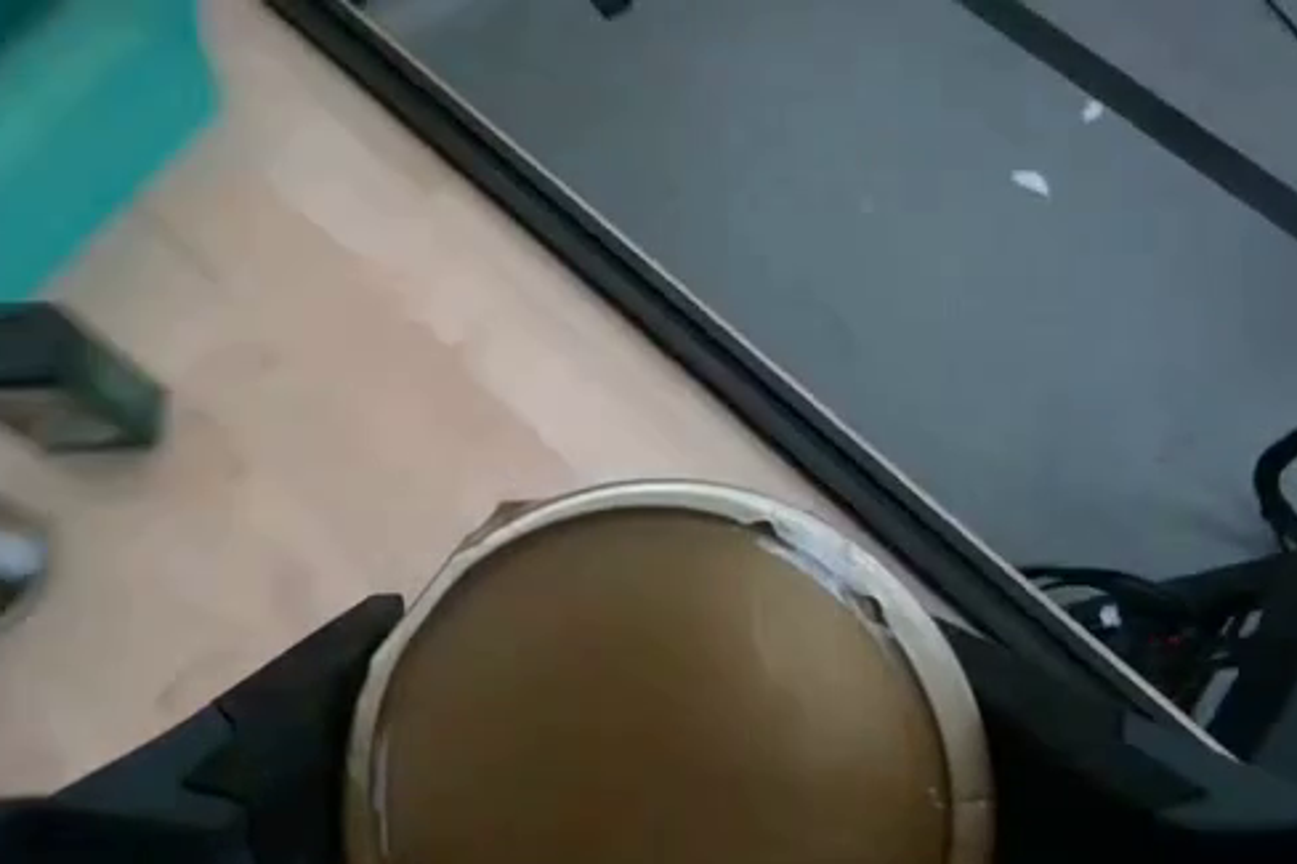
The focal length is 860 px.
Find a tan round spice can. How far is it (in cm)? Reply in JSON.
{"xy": [671, 724], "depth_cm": 7.2}
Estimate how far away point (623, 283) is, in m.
0.373
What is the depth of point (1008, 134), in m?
1.321
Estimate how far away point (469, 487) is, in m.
0.365
